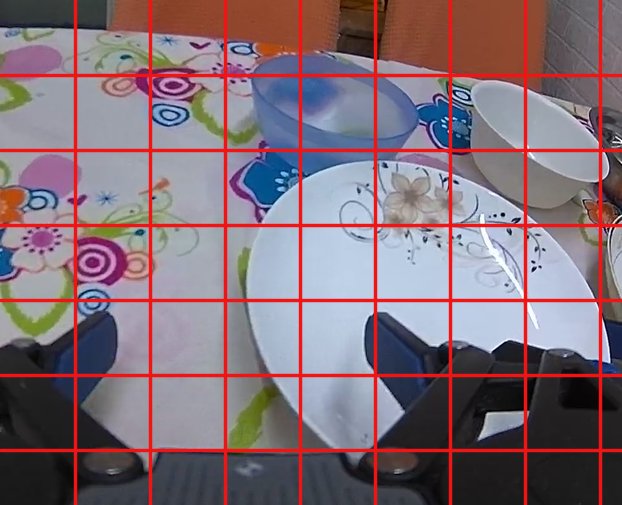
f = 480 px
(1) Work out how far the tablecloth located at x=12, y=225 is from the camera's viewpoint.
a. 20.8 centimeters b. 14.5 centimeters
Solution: a
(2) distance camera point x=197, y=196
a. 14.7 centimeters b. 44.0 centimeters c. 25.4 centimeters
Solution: c
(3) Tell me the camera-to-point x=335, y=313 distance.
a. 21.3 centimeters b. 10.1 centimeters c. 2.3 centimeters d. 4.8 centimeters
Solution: a
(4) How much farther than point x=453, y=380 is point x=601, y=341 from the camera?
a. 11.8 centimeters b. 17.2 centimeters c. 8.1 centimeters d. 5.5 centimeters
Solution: a
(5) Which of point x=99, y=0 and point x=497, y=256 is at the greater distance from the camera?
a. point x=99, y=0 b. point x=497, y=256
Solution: a
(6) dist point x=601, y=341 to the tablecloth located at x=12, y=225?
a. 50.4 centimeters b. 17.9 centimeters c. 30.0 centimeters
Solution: c
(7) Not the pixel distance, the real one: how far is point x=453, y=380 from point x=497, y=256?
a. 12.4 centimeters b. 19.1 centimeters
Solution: b
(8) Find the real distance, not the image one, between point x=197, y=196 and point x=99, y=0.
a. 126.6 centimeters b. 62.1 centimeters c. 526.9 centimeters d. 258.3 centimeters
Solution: a
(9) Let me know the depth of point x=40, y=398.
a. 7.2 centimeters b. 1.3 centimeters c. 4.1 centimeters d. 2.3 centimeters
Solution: a
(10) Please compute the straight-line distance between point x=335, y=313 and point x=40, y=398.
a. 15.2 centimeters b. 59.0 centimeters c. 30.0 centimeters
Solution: a
